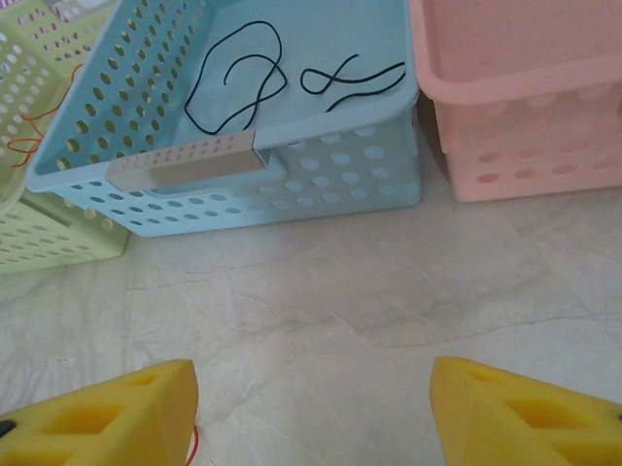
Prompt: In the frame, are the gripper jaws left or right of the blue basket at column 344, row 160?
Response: left

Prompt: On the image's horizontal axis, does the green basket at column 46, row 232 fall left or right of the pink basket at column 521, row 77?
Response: left

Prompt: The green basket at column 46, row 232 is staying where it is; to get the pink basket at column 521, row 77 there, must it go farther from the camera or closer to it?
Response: farther

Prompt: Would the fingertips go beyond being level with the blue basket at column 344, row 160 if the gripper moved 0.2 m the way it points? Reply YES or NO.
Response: YES

